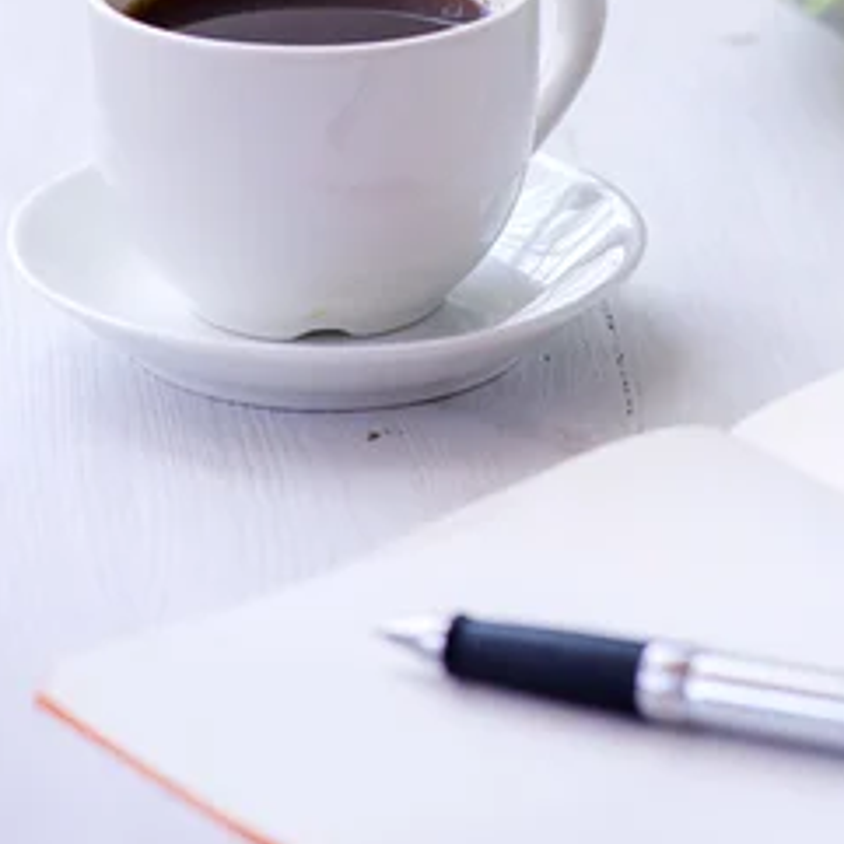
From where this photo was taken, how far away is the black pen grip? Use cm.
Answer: 72.8 centimeters
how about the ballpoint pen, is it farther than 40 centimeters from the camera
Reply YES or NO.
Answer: YES
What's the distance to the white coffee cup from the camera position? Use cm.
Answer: 84.4 centimeters
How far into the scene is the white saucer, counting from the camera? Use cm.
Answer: 84.9 centimeters
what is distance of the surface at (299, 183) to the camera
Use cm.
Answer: 84.7 centimeters
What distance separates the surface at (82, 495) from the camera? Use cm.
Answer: 83.3 centimeters
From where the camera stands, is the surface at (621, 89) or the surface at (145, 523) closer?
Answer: the surface at (145, 523)
